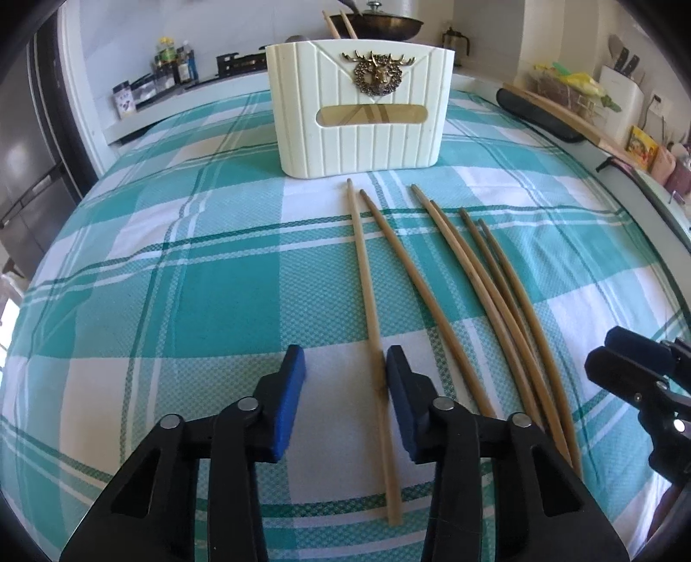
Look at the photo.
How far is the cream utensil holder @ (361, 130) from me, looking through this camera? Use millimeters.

That's 193 mm.

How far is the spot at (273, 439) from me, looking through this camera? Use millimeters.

That's 65 mm.

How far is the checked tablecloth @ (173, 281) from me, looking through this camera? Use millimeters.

That's 155 mm.

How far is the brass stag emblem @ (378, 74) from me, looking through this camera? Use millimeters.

That's 153 mm.

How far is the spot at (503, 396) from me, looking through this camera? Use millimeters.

That's 107 mm.

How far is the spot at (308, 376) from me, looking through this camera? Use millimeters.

That's 120 mm.

